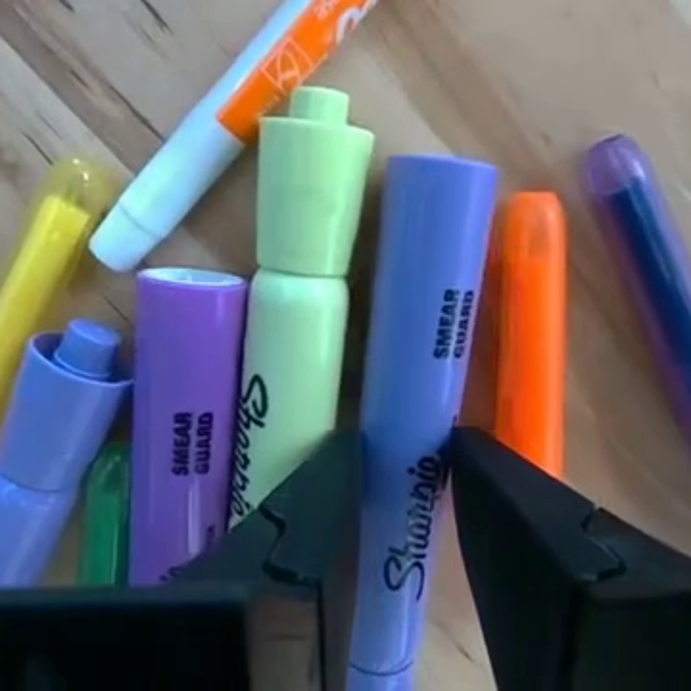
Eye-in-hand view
[request] Shove the orange marker at (530, 248) toward the lime highlighter at (313, 150): does it go left or right in this picture? Format: JSON
[reply] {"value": "left"}
[request] If something is placed just left of the purple highlighter at (442, 189) in the picture, is it on the side of the purple highlighter at (442, 189) that faces the lime highlighter at (313, 150)? Format: JSON
[reply] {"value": "yes"}
